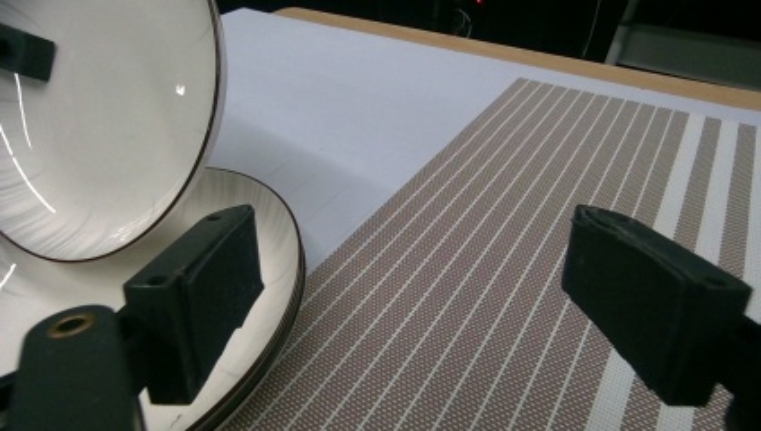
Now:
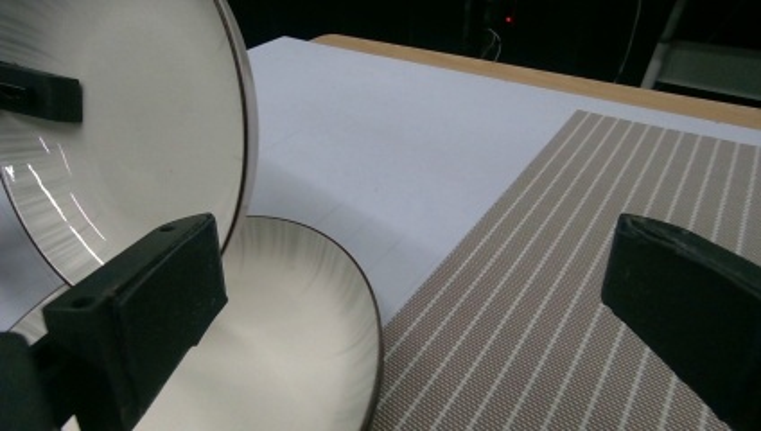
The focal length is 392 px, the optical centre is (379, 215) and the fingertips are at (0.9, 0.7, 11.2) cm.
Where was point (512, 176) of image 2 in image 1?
[451, 136]
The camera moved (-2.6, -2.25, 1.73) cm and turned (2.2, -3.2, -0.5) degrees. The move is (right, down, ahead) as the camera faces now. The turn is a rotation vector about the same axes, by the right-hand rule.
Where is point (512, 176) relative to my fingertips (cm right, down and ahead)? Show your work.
Same point in image 1: (451, 136)
Lens distortion: small
Without the rotation = (451, 136) rotated by (-2.2, 3.2, 0.5) degrees = (474, 151)
Shift in x = 474 − 512 = -38 px
Pixels from centre = 474 − 379 = 95 px
Depth = (focal length × move right − pixels from centre × move ahead) ÷ shift = (392 × (-2.6) − 95 × 1.73) ÷ (-38) = (-1019.2 − 164.35) ÷ (-38) = -1183.55 ÷ (-38) = 31.1 cm
Right of the camera = (x − centre x) × depth ÷ focal length = (512 − 379) × 31.1 ÷ 392 = 10.6 cm
Down from the camera = (y − centre y) × depth ÷ focal length = (176 − 215) × 31.1 ÷ 392 = -3.1 cm
Offset = (right, down, depth) − fingertips = (10.6, -3.1, 31.1) − (0.9, 0.7, 11.2) = (9.7, -3.8, 19.9) cm
Would closing now pinch that exact spot? no
